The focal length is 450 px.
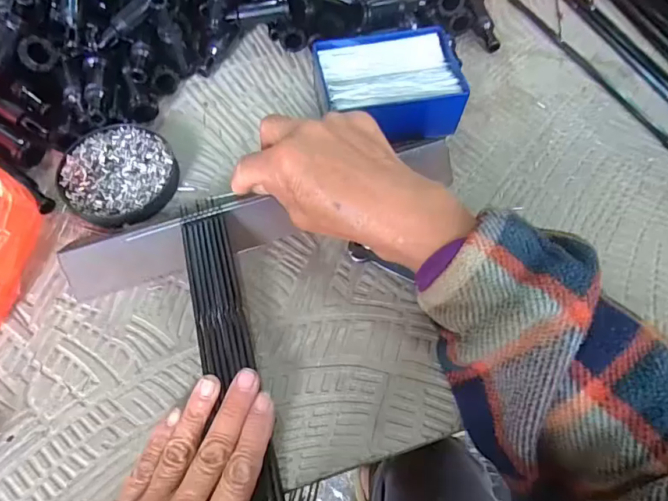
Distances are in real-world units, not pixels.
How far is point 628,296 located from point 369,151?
21.2 centimetres

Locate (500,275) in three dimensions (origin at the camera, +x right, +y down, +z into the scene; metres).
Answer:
(0.085, 0.013, 0.232)

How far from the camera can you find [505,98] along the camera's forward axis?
1.319 ft

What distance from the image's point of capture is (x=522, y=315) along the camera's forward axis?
22.4 cm

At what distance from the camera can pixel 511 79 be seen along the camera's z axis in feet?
1.357

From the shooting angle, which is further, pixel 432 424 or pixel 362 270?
pixel 362 270

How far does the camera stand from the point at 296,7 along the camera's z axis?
0.384 metres

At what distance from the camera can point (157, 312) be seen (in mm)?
304

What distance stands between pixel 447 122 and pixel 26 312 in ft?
1.101

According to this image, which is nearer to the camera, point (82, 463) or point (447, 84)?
point (82, 463)

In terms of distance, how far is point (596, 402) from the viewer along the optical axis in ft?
0.729

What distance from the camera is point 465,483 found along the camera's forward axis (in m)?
0.425

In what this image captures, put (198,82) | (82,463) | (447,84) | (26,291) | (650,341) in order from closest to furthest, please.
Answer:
(650,341), (82,463), (26,291), (447,84), (198,82)

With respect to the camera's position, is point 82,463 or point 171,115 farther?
point 171,115

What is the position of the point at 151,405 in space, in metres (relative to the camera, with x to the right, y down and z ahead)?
(-0.111, 0.095, 0.278)

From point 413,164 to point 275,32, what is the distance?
19.8 cm

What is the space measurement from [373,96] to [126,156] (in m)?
0.196

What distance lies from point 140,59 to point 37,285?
19.3 cm

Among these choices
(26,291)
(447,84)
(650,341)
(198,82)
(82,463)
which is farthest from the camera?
(198,82)

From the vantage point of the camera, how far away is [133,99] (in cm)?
36.3

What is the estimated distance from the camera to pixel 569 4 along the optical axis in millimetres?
462

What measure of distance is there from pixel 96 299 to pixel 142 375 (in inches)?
2.52

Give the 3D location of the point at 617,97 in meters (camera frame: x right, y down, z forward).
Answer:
(0.253, -0.137, 0.406)
